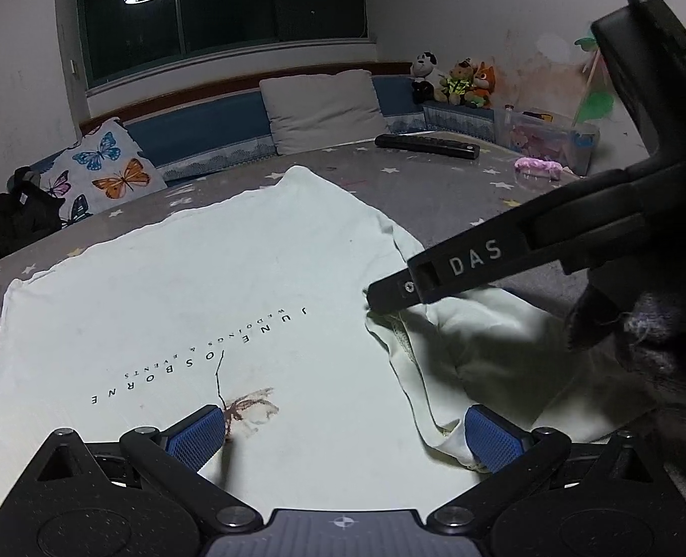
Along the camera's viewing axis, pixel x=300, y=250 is 301 millimetres out.
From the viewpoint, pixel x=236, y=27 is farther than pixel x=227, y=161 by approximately 374 millimetres.
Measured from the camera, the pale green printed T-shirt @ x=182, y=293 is 268 millimetres away.
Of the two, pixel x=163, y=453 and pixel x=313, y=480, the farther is pixel x=313, y=480.
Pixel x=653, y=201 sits 80 millimetres from the camera.
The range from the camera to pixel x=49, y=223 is 1078 millimetres.
